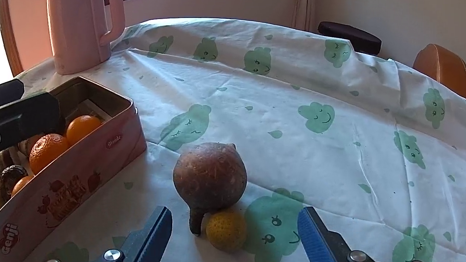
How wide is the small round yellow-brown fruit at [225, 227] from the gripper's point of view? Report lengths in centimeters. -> 2.4
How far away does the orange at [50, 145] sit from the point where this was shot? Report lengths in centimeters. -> 15.0
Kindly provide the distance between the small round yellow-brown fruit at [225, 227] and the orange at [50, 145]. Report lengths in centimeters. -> 16.5
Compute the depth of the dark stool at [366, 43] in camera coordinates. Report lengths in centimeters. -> 145.6
